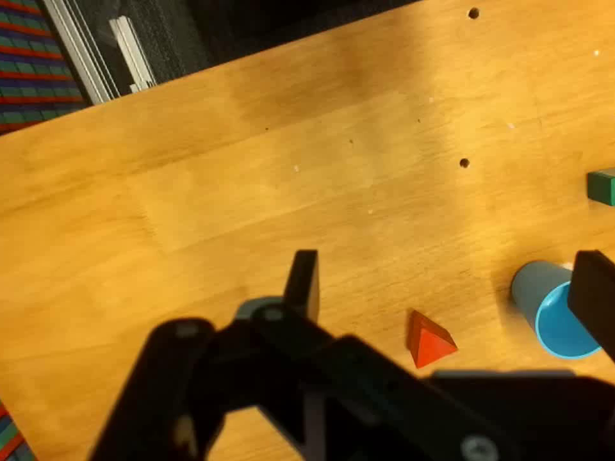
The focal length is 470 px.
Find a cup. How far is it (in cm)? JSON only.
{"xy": [540, 285], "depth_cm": 44.9}
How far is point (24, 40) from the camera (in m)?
0.923
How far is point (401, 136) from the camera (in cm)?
45.5
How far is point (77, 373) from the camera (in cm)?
48.9
